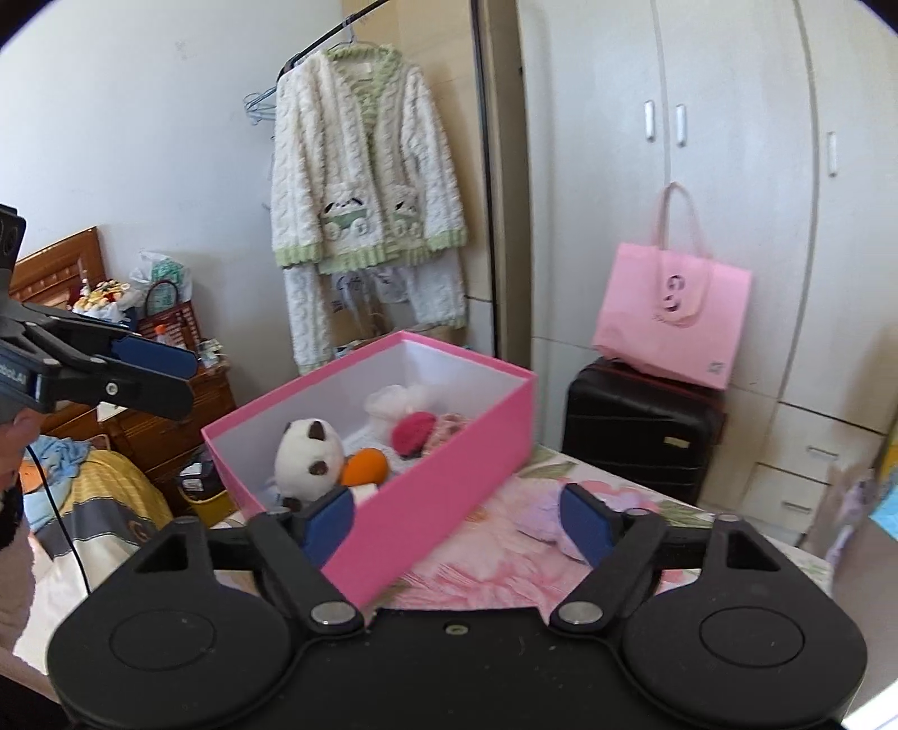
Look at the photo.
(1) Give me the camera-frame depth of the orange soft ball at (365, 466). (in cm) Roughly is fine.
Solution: 40 cm
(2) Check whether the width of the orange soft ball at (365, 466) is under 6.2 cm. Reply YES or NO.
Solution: YES
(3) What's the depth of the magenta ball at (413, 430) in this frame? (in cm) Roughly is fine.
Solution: 47 cm
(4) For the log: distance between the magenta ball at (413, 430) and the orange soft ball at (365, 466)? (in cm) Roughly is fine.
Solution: 8 cm
